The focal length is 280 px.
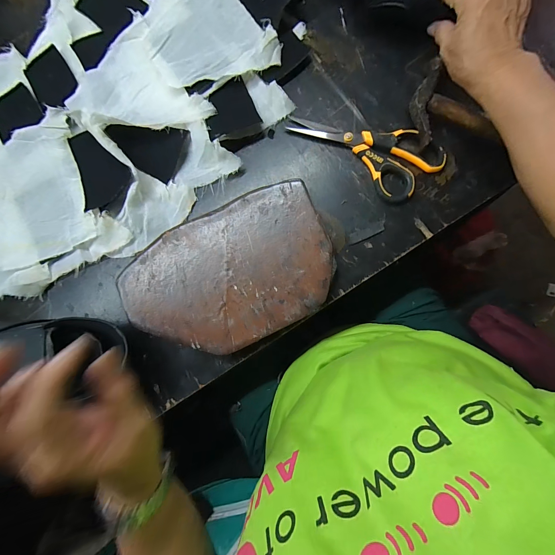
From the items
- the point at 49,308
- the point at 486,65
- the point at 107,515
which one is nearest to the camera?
the point at 107,515

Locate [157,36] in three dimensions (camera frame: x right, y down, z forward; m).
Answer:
(-0.168, -0.337, 0.391)

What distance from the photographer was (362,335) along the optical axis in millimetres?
383

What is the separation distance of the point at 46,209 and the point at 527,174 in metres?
0.581

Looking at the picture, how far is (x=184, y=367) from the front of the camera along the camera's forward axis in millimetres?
369

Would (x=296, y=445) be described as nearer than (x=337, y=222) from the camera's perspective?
Yes

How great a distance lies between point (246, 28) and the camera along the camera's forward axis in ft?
1.225

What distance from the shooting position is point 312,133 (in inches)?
14.77

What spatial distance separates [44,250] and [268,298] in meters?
0.314

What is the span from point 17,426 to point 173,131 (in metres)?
0.362

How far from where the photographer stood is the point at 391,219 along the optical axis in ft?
1.172

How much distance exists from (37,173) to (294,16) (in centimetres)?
41.5

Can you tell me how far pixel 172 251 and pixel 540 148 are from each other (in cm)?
40.6

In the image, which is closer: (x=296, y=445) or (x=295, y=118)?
(x=296, y=445)

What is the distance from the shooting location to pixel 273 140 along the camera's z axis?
0.381 meters

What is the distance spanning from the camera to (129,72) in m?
0.389

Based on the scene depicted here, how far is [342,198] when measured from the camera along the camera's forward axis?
366 millimetres

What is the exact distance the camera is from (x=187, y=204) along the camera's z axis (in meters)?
0.379

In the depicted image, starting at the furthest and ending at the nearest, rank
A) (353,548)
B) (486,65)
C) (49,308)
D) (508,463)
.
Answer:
(49,308), (486,65), (353,548), (508,463)

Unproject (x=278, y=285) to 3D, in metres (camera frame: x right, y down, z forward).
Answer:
(0.002, 0.010, 0.345)

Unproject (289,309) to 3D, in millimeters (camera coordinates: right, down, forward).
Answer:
(14, 39, 340)

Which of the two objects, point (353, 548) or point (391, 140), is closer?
point (353, 548)

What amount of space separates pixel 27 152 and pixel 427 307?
0.610 meters
